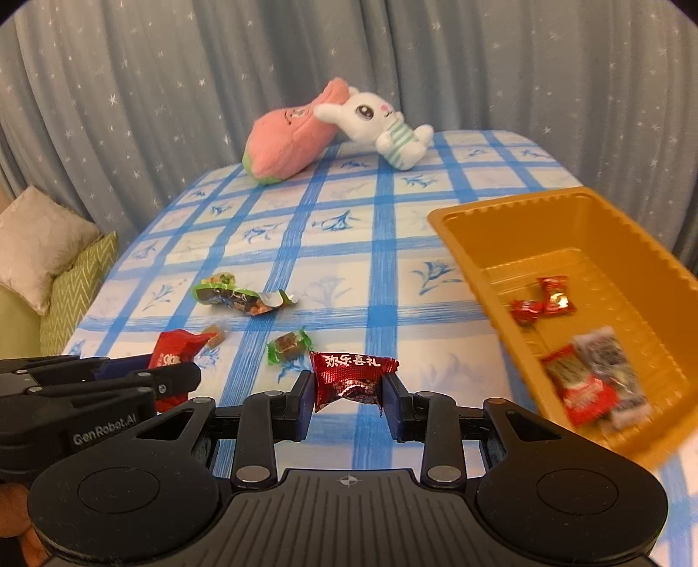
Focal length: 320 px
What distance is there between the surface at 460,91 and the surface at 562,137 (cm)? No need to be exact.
30 centimetres
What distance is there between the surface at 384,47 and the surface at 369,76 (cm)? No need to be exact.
8 centimetres
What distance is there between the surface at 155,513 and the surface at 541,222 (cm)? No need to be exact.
37 centimetres
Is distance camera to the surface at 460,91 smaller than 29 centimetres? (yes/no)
No
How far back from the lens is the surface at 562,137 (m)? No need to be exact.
0.63 metres
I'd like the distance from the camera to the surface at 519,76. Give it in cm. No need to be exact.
57 centimetres
